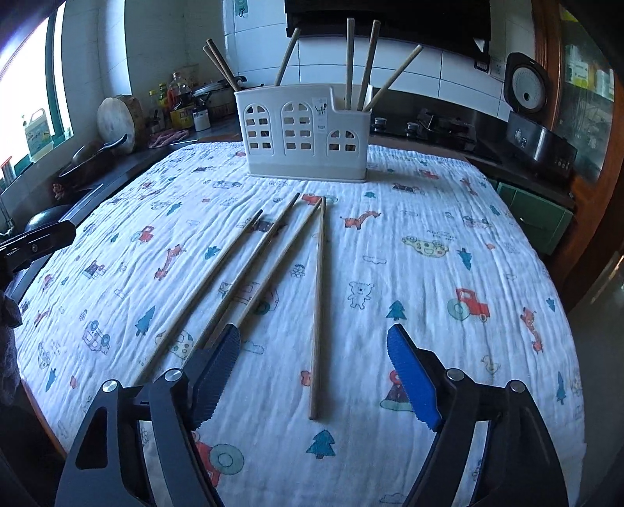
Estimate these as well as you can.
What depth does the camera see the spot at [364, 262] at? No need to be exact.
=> 21 centimeters
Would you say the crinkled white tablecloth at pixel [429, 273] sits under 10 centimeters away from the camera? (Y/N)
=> N
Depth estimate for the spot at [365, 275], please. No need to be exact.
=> 20 centimeters
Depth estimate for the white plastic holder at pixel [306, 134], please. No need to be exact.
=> 29 centimeters
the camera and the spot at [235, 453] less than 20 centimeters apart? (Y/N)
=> Y
